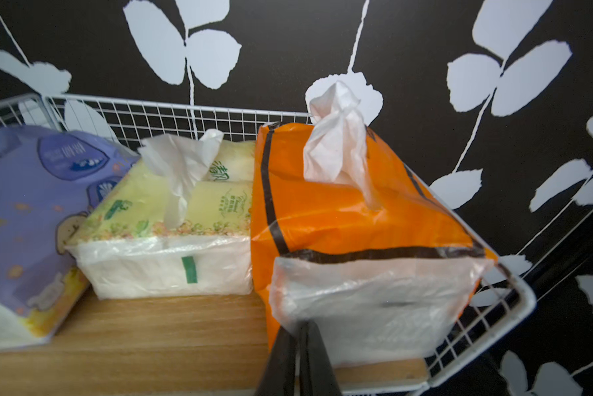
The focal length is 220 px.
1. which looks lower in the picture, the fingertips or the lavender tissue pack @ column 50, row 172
The fingertips are lower in the picture.
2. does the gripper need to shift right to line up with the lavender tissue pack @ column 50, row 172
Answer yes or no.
no
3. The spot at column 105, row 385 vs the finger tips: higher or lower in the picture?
The spot at column 105, row 385 is lower in the picture.
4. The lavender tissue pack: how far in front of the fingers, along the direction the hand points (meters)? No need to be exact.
About 0.06 metres, forward only.
